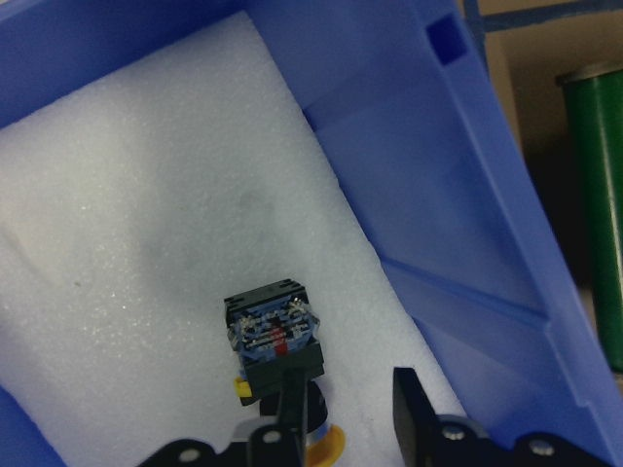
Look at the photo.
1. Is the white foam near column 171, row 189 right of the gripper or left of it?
left
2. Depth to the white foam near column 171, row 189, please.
Estimated at 20.1 centimetres.
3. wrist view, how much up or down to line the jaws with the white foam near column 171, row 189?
Shift 7.3 centimetres up to line up.
